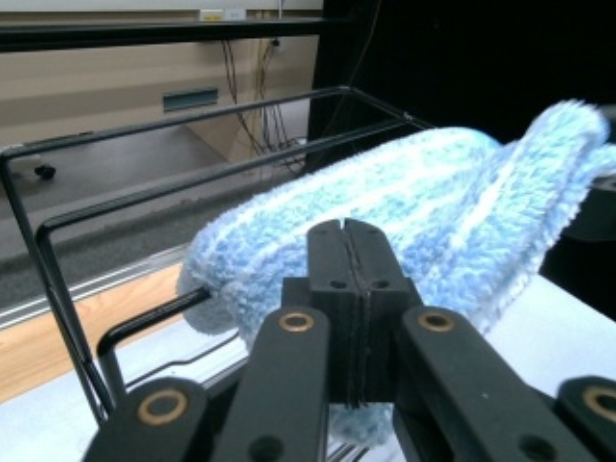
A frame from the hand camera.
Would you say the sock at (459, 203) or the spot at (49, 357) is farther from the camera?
spot at (49, 357)
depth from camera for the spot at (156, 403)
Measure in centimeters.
5.5
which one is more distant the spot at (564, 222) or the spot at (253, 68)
spot at (253, 68)
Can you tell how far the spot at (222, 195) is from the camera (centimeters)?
168.1
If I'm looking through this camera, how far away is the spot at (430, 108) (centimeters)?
145.4
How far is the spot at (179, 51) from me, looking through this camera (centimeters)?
135.1
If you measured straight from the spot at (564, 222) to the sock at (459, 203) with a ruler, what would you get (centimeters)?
3.5
